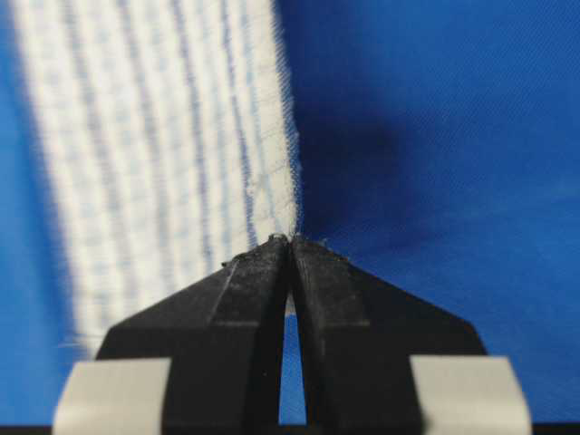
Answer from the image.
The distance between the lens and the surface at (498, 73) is 246 millimeters.
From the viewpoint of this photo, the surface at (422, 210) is 244 millimeters away.
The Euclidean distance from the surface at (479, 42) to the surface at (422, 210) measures 76 millimeters.
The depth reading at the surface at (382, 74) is 252 millimeters.
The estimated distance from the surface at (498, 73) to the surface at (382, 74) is 48 millimeters.
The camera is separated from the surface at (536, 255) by 238 millimeters.
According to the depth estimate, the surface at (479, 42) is 249 millimeters from the camera.
